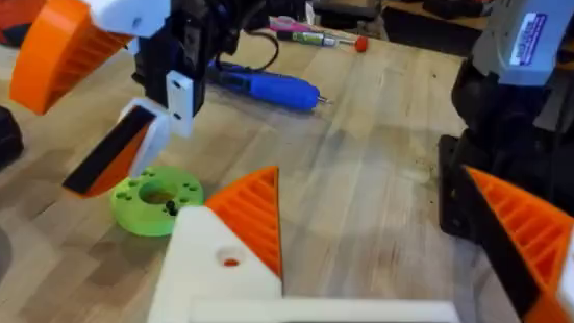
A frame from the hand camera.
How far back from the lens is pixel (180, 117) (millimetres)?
Around 306 mm.
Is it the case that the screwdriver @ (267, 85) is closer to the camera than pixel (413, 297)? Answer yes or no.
No.
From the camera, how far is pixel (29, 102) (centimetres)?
Around 19.5 cm.
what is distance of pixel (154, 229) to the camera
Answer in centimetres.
Around 35.1 cm.
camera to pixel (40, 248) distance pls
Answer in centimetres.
Around 33.0 cm.
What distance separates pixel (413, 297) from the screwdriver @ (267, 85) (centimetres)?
Around 35.4 cm.
